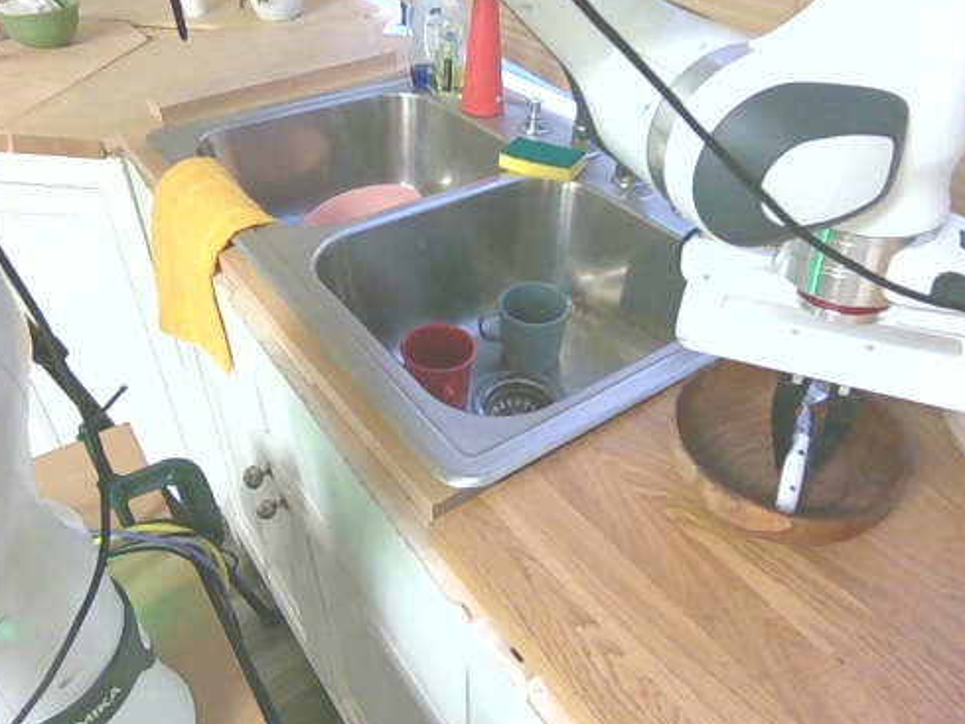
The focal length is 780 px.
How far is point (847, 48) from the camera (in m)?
0.360
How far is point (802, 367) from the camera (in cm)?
50.9
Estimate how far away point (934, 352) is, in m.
0.462
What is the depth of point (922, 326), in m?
0.457
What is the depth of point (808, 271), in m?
0.452
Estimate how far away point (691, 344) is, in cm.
54.2
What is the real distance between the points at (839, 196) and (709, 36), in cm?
10.9
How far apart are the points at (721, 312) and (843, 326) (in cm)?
7.4
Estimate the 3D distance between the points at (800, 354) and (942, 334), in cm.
8.1
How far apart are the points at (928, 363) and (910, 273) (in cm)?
7.6
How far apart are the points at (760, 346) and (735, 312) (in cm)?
2.9
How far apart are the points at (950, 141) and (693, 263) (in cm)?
17.2
